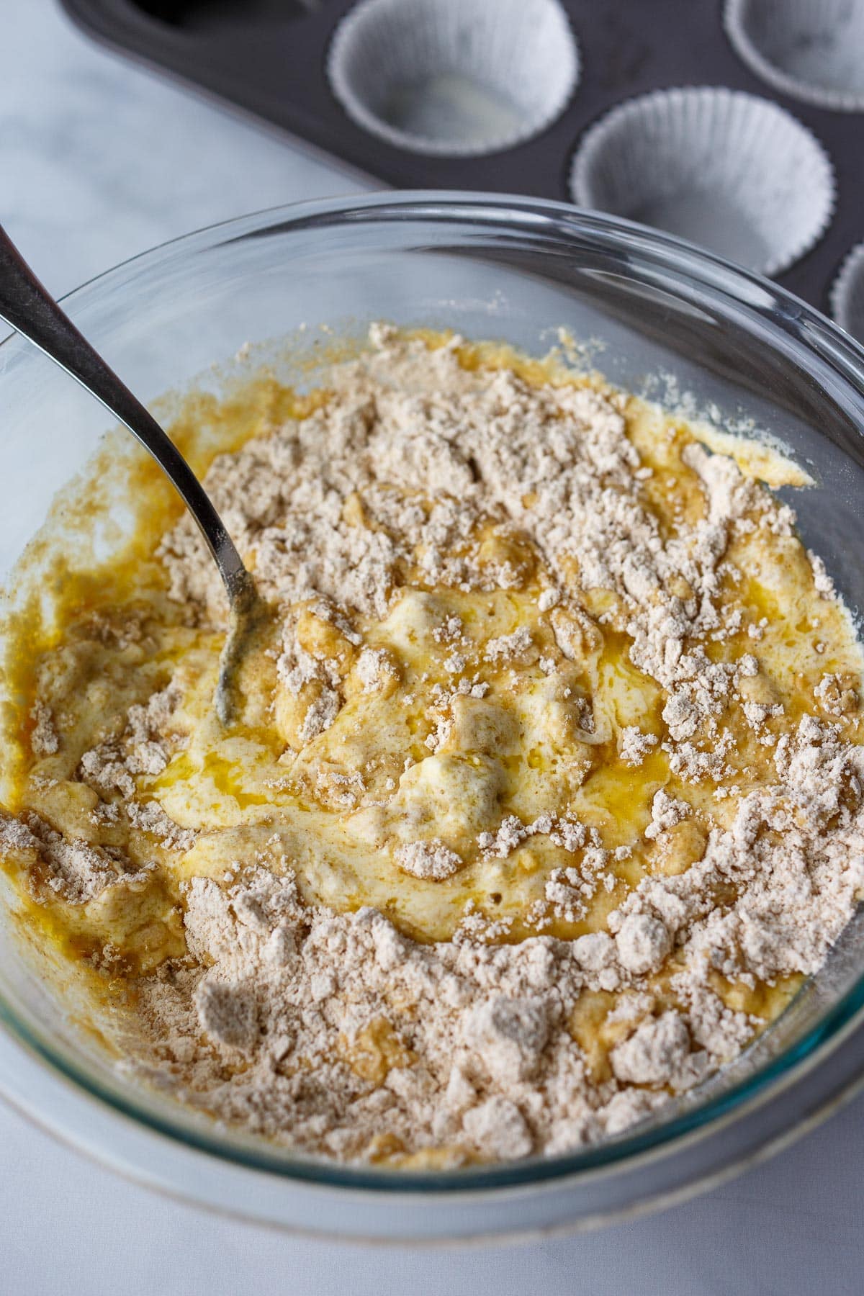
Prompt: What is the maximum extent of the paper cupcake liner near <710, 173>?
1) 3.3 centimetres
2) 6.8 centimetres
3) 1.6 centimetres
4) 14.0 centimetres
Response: 2

